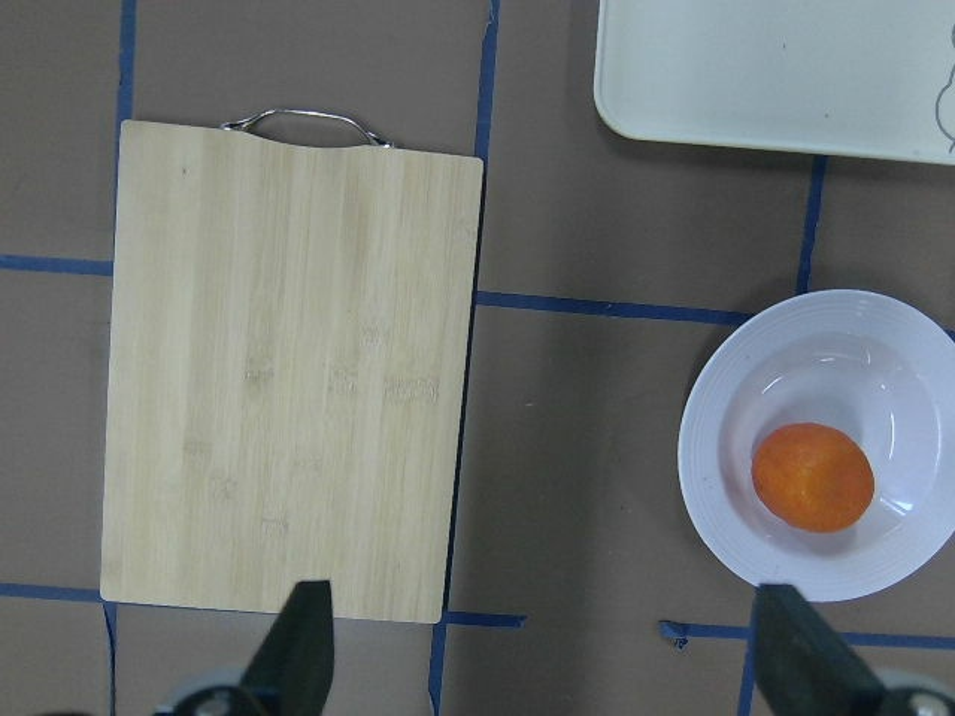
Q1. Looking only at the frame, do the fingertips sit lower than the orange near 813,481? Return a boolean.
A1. True

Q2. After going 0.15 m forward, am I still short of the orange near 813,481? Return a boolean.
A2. True

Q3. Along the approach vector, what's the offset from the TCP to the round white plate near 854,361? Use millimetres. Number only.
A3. 341

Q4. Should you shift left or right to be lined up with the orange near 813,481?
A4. right

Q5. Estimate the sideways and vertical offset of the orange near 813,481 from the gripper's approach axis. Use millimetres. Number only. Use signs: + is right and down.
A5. (201, 53)

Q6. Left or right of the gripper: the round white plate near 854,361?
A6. right

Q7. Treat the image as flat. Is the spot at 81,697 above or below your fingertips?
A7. Below

